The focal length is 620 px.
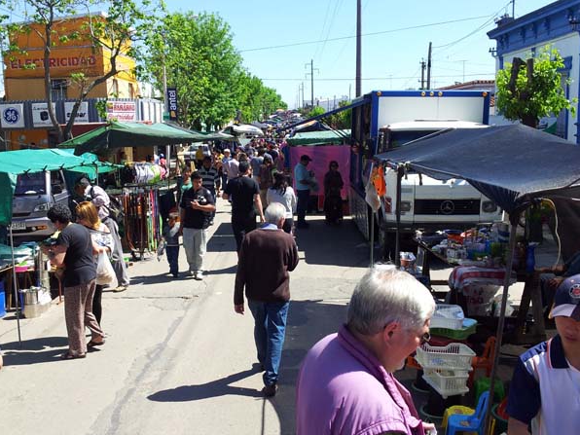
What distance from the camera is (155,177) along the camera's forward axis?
53.6 feet

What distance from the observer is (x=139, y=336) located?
25.3 feet

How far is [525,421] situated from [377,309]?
1337 mm

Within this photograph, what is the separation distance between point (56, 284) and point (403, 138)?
683 centimetres

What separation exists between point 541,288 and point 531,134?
2107 mm

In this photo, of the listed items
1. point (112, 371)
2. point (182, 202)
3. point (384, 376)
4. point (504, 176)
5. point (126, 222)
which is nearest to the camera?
point (384, 376)

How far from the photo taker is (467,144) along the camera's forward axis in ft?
21.5

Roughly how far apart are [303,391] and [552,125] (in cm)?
2145

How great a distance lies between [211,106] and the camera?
1606 inches

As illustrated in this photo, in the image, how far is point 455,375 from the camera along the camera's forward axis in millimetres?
5416

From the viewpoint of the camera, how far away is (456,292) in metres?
6.87

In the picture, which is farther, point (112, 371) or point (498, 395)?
point (112, 371)

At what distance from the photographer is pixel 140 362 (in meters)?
6.84

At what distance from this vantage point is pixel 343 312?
28.1 feet

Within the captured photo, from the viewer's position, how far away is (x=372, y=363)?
216cm

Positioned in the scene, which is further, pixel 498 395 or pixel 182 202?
pixel 182 202

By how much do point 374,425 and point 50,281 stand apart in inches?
362

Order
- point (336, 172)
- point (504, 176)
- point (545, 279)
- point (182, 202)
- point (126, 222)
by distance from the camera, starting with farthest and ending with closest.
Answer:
point (336, 172) → point (126, 222) → point (182, 202) → point (545, 279) → point (504, 176)

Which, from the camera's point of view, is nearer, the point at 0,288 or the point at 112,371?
the point at 112,371

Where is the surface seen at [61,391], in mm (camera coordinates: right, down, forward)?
(-2239, 1709, 6064)

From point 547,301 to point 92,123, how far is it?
28400mm

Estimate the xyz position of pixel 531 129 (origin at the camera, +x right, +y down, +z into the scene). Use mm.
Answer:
(2717, -984, 6930)

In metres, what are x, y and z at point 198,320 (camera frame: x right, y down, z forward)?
(-1.24, 1.39, 8.32)
